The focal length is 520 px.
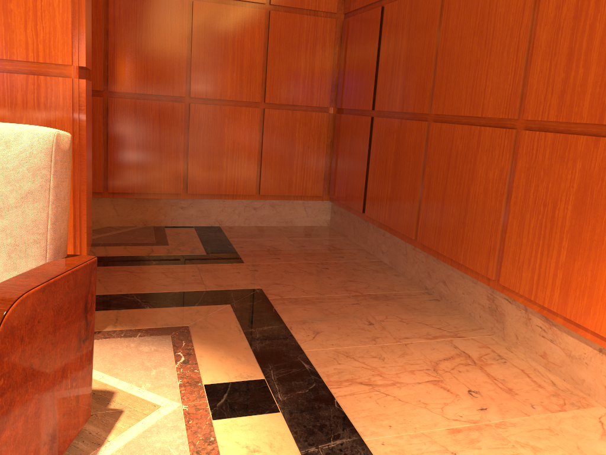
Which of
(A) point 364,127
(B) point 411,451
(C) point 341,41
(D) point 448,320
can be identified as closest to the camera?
(B) point 411,451

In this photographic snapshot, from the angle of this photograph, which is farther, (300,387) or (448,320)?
(448,320)

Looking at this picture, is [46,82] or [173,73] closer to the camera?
[46,82]

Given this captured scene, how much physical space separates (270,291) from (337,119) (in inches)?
81.4

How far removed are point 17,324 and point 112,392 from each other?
0.82 m

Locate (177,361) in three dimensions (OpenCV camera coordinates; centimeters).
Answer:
(-52, 65, 219)

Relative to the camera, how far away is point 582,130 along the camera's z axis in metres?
2.15

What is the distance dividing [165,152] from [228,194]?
63 centimetres

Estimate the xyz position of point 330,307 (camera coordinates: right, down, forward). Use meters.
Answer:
(0.15, 0.56, 2.90)

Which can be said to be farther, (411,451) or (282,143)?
(282,143)

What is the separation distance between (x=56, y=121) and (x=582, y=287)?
2.19 metres

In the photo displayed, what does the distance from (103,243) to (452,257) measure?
8.08 feet

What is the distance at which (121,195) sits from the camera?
4.29 metres

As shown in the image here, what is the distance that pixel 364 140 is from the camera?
13.4ft

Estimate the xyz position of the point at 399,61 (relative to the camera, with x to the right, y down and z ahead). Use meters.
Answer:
(0.66, -0.99, 3.58)

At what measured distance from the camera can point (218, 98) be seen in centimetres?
435

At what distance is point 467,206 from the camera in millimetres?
2843

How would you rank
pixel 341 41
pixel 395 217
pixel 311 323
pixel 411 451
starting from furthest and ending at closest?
pixel 341 41
pixel 395 217
pixel 311 323
pixel 411 451

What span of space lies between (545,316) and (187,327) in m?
1.65

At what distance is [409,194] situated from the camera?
344cm

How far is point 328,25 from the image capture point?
4.52 meters

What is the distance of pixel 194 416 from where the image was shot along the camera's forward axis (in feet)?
5.96

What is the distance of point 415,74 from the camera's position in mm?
3379
